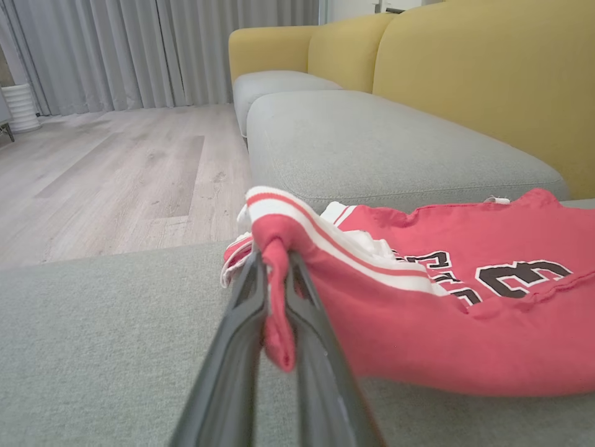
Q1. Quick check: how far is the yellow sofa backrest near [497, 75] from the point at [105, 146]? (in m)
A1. 2.142 metres.

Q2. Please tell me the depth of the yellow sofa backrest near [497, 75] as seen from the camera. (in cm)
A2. 80.3 centimetres.

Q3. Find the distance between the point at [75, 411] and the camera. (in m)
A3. 0.148 metres.

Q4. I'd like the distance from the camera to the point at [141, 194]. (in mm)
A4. 1275 millimetres.

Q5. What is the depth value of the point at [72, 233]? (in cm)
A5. 99.9 centimetres.

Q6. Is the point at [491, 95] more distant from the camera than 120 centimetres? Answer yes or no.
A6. No.

